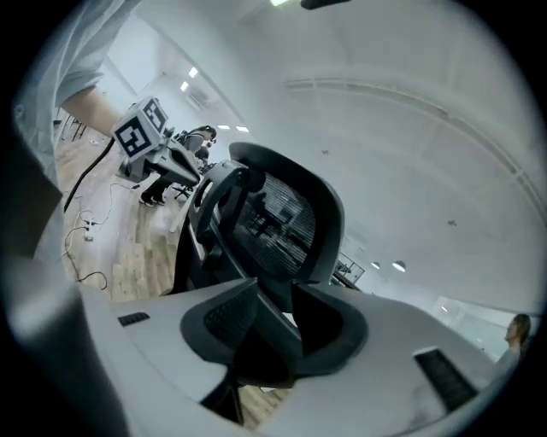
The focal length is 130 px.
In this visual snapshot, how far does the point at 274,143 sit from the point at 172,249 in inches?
121.49

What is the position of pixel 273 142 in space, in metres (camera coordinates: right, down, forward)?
(-0.017, -1.834, 2.987)

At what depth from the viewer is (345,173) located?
10.777 ft

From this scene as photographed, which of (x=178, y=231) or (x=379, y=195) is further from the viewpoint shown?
(x=379, y=195)

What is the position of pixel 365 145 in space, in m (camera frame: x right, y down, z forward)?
(1.915, -1.485, 2.188)

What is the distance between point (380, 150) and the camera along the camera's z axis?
2.00 metres

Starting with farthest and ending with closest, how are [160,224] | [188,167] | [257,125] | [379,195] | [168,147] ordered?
[379,195] → [257,125] → [160,224] → [188,167] → [168,147]

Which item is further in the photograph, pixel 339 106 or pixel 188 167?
pixel 339 106

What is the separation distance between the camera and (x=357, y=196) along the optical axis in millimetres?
3629

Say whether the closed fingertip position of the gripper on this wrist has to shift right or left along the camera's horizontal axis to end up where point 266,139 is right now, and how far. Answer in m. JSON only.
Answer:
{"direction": "left", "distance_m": 0.194}

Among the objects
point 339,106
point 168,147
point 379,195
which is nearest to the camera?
point 168,147

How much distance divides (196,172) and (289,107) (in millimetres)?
3250

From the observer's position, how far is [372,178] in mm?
2734

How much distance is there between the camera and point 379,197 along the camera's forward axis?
116.80 inches

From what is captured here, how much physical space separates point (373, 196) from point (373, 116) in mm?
2240

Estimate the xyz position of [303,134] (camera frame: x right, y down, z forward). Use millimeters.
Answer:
(765, -2133, 3003)

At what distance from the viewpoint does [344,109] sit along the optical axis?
184.5 cm

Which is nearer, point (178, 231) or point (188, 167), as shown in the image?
point (188, 167)

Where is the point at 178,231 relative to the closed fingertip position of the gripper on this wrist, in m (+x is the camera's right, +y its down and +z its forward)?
(-1.416, 0.184, 1.530)

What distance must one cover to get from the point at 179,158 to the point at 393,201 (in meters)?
4.11

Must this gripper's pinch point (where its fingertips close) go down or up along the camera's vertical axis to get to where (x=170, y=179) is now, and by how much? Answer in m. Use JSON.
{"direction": "up", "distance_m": 0.125}

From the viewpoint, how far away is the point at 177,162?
240 millimetres

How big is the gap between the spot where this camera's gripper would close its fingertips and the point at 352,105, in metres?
2.90

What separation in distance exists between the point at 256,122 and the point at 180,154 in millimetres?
2876

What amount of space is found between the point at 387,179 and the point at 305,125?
235.3cm

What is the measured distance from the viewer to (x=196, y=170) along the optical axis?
0.875 feet

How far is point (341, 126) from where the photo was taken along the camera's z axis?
2.22m
